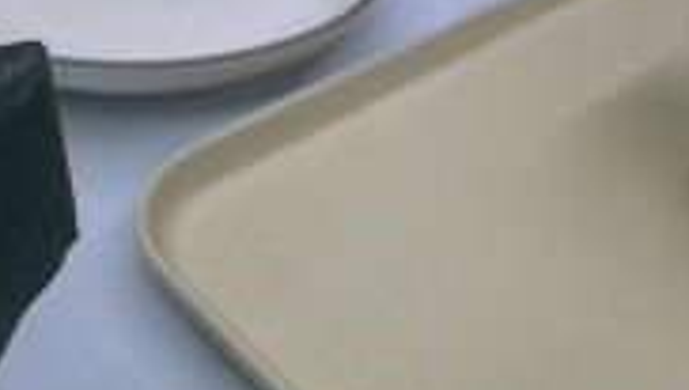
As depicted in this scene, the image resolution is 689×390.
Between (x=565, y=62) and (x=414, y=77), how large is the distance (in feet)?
0.211

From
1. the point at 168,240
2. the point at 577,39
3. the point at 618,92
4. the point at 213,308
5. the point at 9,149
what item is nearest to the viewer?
the point at 9,149

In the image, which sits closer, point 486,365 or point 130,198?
point 486,365

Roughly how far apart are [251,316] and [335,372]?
0.088ft

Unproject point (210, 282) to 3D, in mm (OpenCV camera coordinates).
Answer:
(-34, 22, 222)

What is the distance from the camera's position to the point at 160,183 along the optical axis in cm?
23.2

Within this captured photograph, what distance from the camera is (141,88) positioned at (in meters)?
0.256

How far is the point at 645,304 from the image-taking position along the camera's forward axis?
0.223 meters

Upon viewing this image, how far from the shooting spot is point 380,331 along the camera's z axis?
0.213 meters

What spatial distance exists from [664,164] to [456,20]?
3.66 inches

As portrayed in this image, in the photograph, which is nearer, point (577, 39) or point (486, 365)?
point (486, 365)

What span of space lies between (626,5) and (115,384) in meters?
0.263

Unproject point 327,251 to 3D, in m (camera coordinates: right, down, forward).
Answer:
(-0.004, 0.015, 0.231)

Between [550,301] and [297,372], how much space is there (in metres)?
0.071

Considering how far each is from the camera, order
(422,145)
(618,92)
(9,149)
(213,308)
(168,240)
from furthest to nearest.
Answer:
(618,92)
(422,145)
(168,240)
(213,308)
(9,149)

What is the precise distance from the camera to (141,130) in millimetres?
268

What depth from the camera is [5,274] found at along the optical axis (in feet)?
0.241

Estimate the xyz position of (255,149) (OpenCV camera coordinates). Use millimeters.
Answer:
(-27, -14, 254)

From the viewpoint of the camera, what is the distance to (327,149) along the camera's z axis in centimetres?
26.4

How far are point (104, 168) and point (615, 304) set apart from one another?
15.4cm

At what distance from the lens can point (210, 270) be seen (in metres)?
0.225

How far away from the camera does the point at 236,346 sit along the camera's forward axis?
0.634 ft
